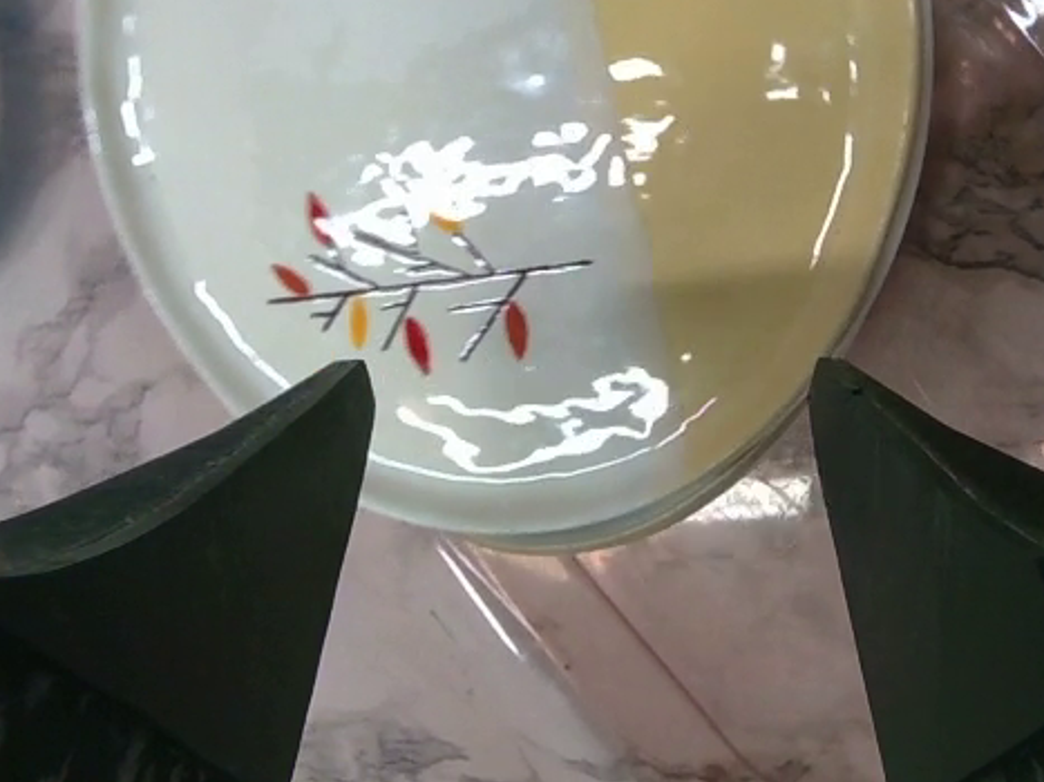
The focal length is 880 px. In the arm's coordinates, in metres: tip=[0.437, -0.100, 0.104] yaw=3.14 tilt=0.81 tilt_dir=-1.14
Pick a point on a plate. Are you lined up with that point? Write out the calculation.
Plate: pixel (506, 65)
Going straight down, the gripper lands at: (679, 327)
Gap right in the image ≈ -0.037 m
Gap up in the image ≈ 0.057 m
Image right, in the arm's axes = (cos(yaw), sin(yaw)) = (cos(3.14), sin(3.14)) = (-1.000, 0.002)
Image up, in the arm's axes = (-sin(yaw), cos(yaw)) = (-0.002, -1.000)
Move = gap right * image right + gap up * image up = -0.037 * (-1.000, 0.002) + 0.057 * (-0.002, -1.000) = (0.037, -0.057) m
New position = tip + move = (0.437, -0.100) + (0.037, -0.057) = (0.474, -0.157) m
Distance to move = sqrt(0.037^2 + (-0.057)^2) = 0.068 m
Lined up (within 0.02 m)? 0.068 >= 0.02, so no
